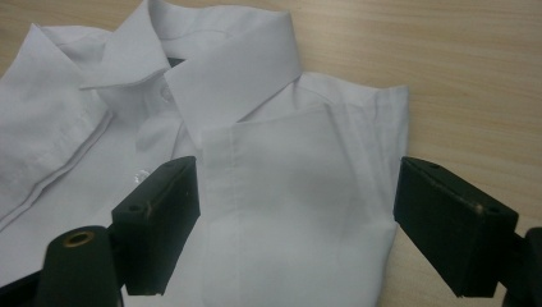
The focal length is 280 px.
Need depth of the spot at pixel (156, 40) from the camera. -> I'd say 177 mm.
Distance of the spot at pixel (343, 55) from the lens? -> 205 mm.
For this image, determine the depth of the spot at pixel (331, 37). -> 215 mm.
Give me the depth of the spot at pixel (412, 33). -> Maybe 207 mm.
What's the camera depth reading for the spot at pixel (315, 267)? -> It's 145 mm away.
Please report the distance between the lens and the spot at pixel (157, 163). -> Maybe 175 mm.
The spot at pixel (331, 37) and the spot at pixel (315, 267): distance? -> The distance is about 167 mm.
